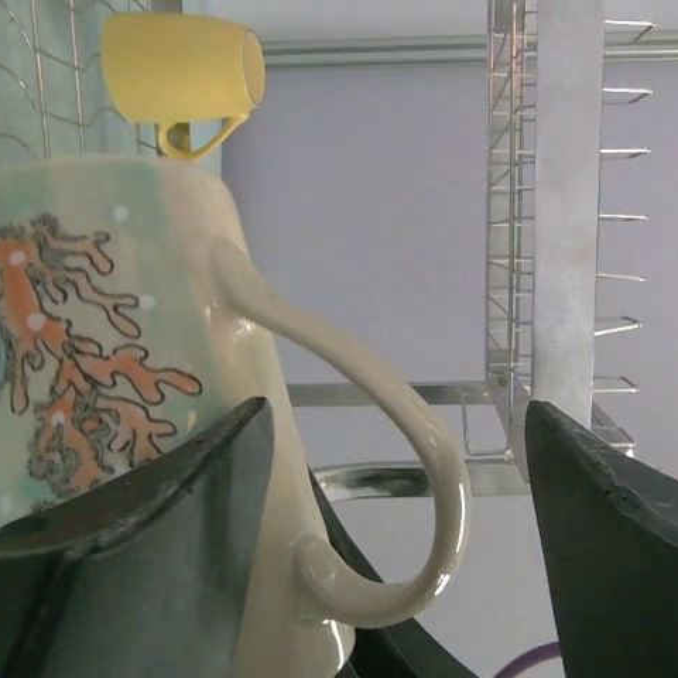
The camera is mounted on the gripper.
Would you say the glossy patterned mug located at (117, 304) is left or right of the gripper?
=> left
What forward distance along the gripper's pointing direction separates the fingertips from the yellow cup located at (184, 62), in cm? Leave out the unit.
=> 36.3
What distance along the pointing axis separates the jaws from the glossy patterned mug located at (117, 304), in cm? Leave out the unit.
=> 1.2
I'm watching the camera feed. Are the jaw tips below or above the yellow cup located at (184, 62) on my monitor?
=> below
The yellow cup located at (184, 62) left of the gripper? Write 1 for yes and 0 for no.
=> 1
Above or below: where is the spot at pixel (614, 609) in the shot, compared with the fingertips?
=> below
